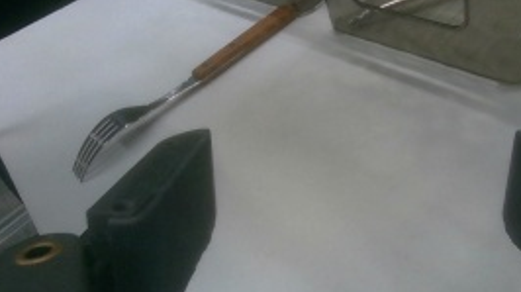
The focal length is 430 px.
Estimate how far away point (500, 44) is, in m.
0.225
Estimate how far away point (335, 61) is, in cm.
29.8
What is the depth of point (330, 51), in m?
0.308
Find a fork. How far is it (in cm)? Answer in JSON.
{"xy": [124, 120], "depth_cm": 28.6}
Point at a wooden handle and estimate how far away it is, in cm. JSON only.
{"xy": [279, 18], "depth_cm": 34.1}
